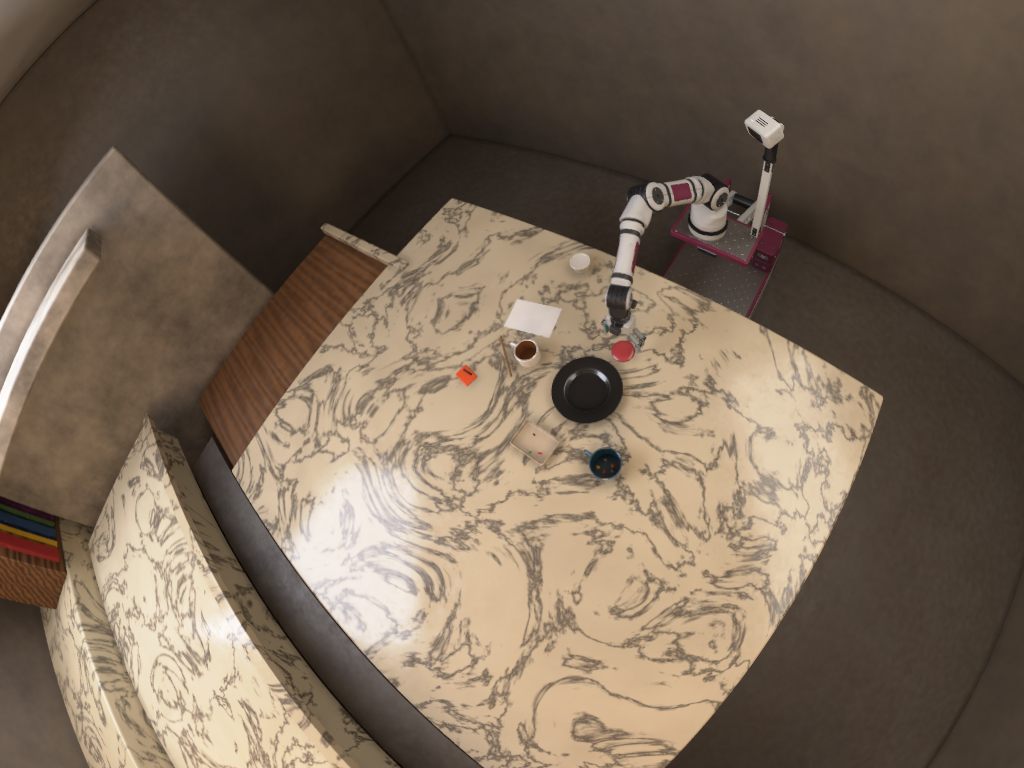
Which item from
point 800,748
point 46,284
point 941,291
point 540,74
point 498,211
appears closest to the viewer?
point 46,284

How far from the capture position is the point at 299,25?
2142mm

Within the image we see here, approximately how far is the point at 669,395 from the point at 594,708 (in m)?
1.005

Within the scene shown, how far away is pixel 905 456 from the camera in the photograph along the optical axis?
5.350 ft

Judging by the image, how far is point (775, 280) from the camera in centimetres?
226.7

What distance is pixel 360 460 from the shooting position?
5.116ft

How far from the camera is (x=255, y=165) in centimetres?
257.8

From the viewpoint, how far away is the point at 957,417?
1.566 m

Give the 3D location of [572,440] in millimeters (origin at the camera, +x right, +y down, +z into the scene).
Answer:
(194, 181, 1367)

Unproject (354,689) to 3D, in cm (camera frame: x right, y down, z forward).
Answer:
(-55.5, 107.7, 118.9)

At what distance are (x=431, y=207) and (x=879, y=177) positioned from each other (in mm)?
3241

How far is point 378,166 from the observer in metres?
3.449

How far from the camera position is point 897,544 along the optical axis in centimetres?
148.0

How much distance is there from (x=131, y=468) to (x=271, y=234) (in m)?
2.142

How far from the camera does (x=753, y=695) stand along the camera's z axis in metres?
1.444

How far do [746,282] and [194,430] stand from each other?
3.332 m

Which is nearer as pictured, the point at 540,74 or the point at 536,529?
the point at 536,529

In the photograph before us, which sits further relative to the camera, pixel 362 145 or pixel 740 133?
pixel 362 145

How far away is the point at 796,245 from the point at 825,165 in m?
0.676

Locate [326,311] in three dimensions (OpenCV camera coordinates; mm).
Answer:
(-927, -362, 2007)

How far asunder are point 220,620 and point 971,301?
403.7cm

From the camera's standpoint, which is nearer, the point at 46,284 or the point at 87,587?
the point at 46,284

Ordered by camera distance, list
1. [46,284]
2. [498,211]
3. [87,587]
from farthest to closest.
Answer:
1. [498,211]
2. [87,587]
3. [46,284]
